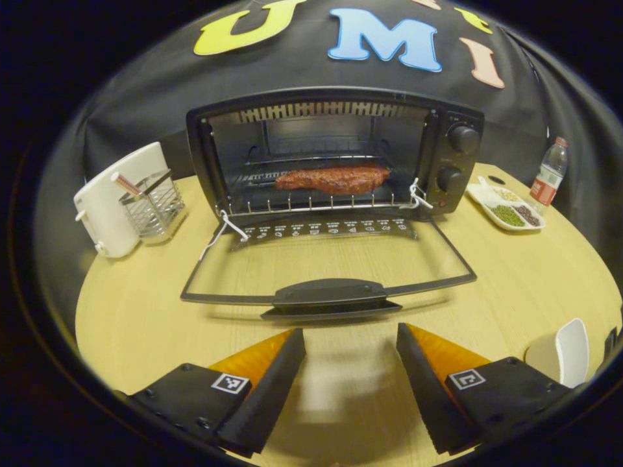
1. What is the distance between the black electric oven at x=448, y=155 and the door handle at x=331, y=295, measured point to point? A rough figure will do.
0.23 m
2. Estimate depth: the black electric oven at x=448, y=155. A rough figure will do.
0.20 m
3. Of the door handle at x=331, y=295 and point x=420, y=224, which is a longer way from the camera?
Point x=420, y=224
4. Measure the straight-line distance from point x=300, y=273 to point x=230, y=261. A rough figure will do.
0.10 m
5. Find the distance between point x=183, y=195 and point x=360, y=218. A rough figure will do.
0.44 m
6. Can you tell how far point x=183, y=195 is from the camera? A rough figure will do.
0.45 m
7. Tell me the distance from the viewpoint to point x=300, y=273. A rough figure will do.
0.23 m
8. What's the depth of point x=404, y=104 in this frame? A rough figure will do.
0.17 m
